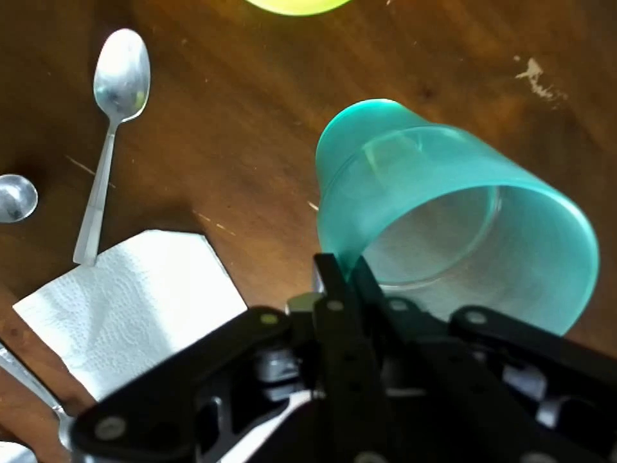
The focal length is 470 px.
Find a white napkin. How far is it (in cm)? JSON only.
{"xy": [130, 307], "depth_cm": 36.3}
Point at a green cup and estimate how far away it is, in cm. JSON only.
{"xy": [470, 235], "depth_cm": 20.6}
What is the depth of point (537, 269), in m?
0.18
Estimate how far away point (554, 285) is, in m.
0.17
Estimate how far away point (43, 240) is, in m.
0.33
